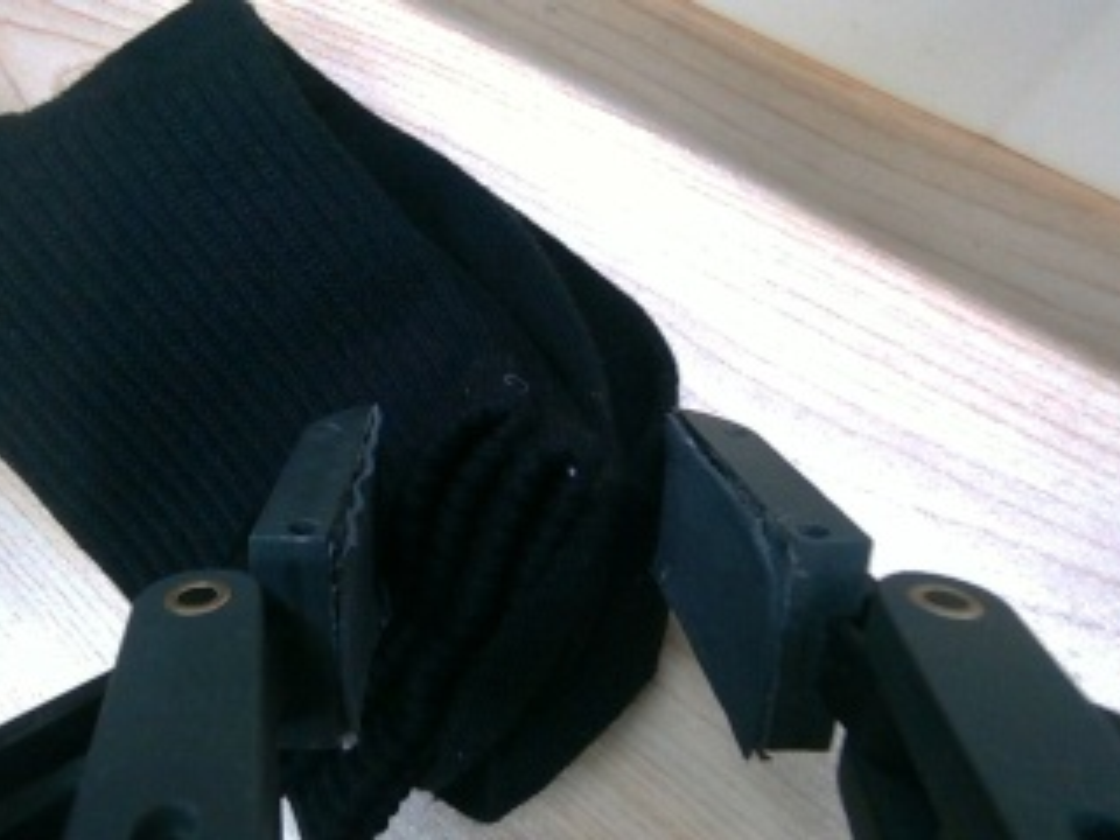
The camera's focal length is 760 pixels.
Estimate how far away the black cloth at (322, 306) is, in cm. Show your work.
True size ≈ 7.5 cm
Edge pixels: (82, 543), (459, 172)
Apparent size = √((459 - 82)² + (543 - 172)²) = 529 px
Depth = focal length × true size / apparent size = 760 × 7.5 / 529 = 10.8 cm
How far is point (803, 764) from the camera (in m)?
0.11
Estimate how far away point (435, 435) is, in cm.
9.7
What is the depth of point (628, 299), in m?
0.12
